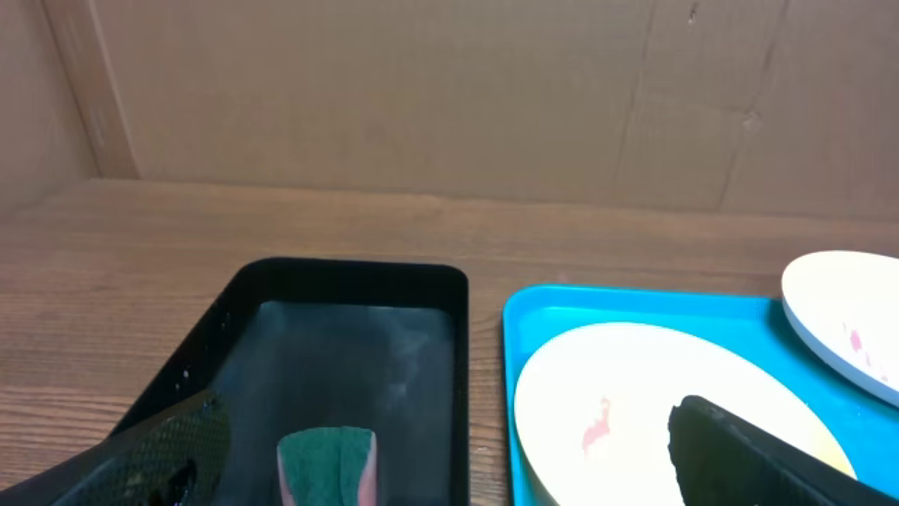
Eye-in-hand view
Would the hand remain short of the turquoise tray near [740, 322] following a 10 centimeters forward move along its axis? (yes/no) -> Yes.
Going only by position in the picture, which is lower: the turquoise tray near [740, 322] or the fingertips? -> The fingertips.
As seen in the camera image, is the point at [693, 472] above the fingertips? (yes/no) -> No.
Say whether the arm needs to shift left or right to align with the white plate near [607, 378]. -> right
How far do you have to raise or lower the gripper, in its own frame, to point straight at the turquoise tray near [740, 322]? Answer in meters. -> 0.153 down
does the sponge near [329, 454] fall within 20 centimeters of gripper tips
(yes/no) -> Yes.
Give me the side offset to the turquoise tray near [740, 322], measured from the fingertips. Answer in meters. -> 0.251 right
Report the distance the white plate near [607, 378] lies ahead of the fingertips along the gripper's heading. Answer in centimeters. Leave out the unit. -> 18.2
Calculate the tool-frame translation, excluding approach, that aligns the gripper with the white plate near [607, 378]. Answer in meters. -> 0.112 right, then 0.150 down
